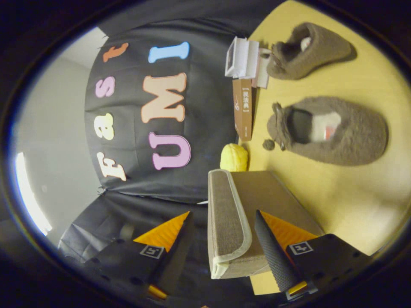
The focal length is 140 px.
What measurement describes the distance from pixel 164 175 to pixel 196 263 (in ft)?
2.599

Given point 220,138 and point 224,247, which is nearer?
point 224,247

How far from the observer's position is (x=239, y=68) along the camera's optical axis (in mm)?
394

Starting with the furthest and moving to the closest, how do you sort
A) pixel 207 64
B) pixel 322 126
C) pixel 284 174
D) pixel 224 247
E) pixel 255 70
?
1. pixel 207 64
2. pixel 255 70
3. pixel 284 174
4. pixel 322 126
5. pixel 224 247

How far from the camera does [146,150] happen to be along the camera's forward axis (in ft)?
3.401

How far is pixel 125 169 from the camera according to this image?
1.119m

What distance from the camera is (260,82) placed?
1.233ft

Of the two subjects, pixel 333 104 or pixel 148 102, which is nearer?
pixel 333 104

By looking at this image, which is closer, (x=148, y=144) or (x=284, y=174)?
(x=284, y=174)

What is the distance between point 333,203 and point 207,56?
40.66 inches

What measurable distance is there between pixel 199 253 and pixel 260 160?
29.32 inches

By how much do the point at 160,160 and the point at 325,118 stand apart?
3.500 feet

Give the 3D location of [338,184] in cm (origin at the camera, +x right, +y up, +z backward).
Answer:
(18.4, -4.8, -12.6)

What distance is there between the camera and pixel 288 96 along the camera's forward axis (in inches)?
10.46

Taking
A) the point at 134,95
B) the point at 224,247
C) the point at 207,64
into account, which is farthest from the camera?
the point at 134,95

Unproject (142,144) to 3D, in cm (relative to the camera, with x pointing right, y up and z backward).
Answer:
(-49.5, 8.1, -101.8)

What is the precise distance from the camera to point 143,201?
108.2cm

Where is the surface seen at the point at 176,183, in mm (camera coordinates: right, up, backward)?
(-243, -282, -1138)

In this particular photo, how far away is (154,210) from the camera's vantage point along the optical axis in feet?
3.257

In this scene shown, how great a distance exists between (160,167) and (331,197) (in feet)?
3.613

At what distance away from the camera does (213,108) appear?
880mm

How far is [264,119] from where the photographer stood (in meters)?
0.415

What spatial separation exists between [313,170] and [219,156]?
2.767 ft
